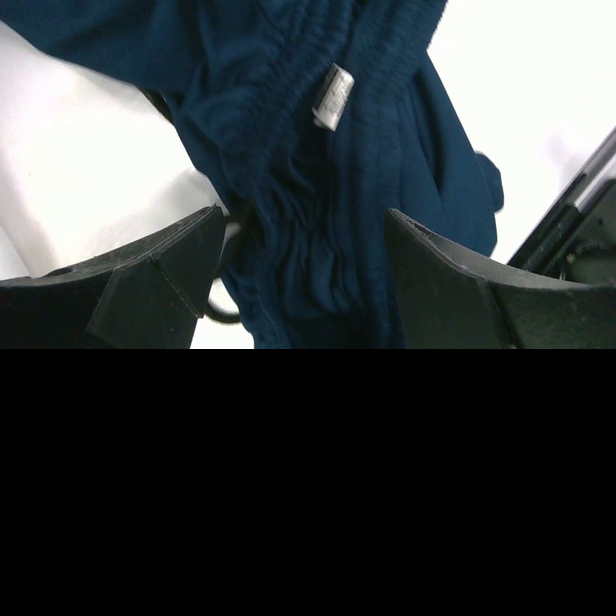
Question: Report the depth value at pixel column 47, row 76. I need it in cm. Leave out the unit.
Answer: 17.9

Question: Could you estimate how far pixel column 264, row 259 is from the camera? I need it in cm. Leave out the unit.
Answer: 19.1

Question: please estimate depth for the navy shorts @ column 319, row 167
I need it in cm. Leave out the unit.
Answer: 20.2

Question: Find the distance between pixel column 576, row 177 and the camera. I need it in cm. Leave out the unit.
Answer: 29.0

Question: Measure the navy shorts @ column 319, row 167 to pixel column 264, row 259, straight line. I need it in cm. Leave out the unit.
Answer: 6.6

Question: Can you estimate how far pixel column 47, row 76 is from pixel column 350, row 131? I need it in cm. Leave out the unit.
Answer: 17.9

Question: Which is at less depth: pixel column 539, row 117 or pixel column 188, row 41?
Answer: pixel column 188, row 41

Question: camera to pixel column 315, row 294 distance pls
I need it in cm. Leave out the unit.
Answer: 21.5

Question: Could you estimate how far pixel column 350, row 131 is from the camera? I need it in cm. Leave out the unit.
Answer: 19.6

